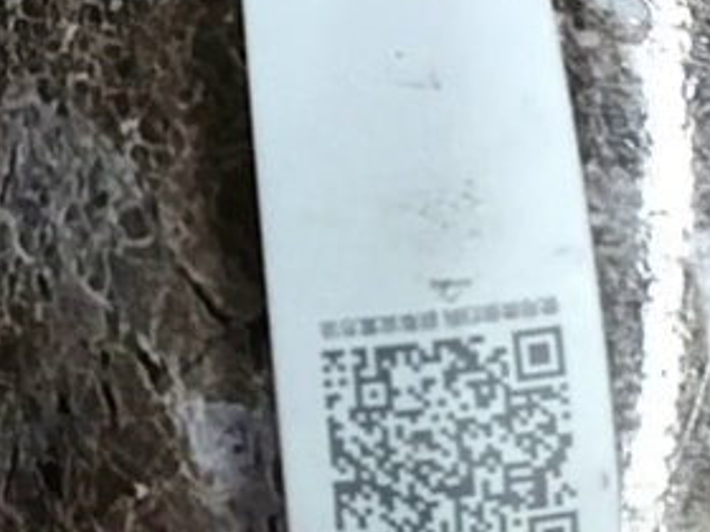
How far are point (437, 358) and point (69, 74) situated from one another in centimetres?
6.5

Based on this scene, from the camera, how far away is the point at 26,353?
110mm

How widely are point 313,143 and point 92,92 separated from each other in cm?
4.0

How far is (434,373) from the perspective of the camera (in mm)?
89

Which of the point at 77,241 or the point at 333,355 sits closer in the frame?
the point at 333,355

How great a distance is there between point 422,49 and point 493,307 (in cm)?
2.9

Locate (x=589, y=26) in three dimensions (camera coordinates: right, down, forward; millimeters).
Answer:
(33, -33, 115)

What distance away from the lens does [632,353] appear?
11.0 cm

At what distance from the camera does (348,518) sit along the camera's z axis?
0.287ft

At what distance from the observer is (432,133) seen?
91 millimetres

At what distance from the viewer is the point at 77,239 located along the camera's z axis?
11.2cm

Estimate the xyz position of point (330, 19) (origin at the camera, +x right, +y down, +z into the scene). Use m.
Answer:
(-0.003, -0.027, 0.093)

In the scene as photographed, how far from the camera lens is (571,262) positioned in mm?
90

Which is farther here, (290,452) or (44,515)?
(44,515)

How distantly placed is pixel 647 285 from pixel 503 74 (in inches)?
1.49

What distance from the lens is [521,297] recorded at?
0.294ft

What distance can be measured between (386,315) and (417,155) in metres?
0.02

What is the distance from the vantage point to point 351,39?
93 millimetres

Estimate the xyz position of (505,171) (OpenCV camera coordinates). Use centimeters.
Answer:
(1.6, -1.0, 9.1)

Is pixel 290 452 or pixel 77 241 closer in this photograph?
pixel 290 452
